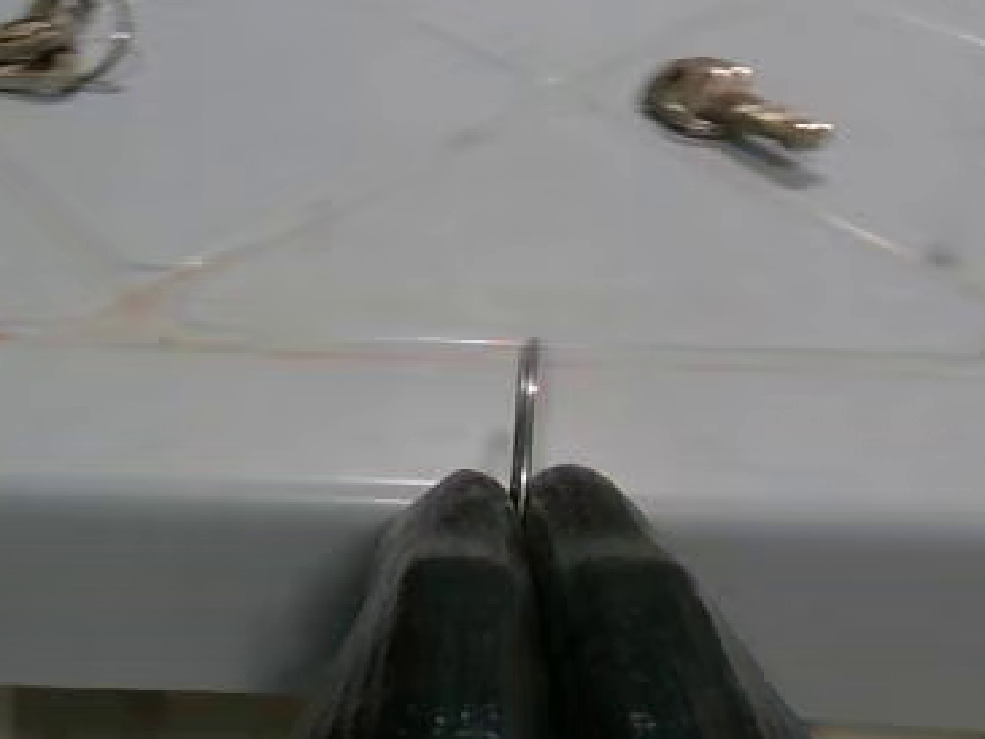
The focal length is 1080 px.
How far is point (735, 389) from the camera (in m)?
0.141
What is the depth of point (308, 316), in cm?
14.9
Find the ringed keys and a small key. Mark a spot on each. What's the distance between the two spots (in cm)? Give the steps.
Ringed keys: at (47, 41), depth ≈ 21.0 cm
Small key: at (735, 103), depth ≈ 20.7 cm
Difference across the image ≈ 13.4 cm
Depth difference = 21.0 - 20.7 = 0.3 cm
Total distance = sqrt(difference across the image^2 + depth difference^2) = sqrt(13.4^2 + 0.3^2) = 13.4 cm
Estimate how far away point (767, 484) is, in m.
0.123
